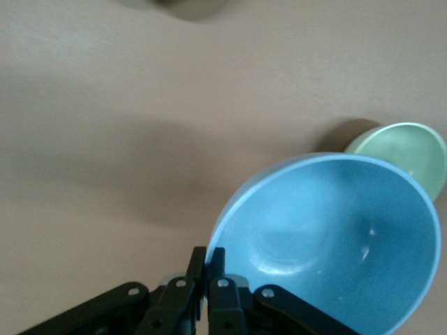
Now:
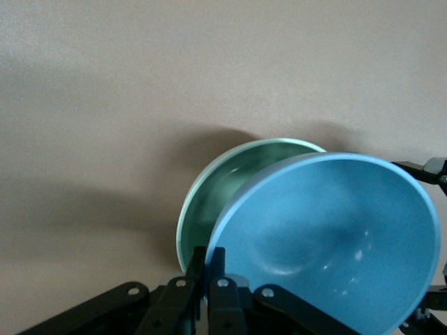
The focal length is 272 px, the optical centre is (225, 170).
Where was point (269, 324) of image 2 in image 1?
on the gripper
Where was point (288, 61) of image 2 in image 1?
[398, 74]
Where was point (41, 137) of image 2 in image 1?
[260, 129]
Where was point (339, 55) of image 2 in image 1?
[433, 66]
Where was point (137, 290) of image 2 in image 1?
on the gripper
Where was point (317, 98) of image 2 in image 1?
[416, 95]
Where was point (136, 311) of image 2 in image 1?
on the gripper
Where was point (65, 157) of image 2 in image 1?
[271, 140]
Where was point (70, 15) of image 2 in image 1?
[281, 63]
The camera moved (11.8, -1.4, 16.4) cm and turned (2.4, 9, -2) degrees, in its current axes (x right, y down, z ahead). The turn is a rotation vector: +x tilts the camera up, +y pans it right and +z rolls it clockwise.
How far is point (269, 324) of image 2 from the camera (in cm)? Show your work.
Same point in image 1: it moves with the camera, so can't triangulate
Estimated depth ≈ 10.6 cm
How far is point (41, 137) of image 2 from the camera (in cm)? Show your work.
Same point in image 1: (260, 129)
Lens distortion: small
Without the rotation = (260, 129) rotated by (-2.4, -9, 2) degrees = (218, 141)
Shift in x = 218 - 41 = 177 px
Pixels from centre = 218 - 225 = -7 px
Depth = (focal length * move right - pixels from centre * move ahead) / shift = (272 * 11.8 - (-7) * 16.4) / 177 = (3209.6 - (-114.8)) / 177 = 3324.4 / 177 = 18.8 cm
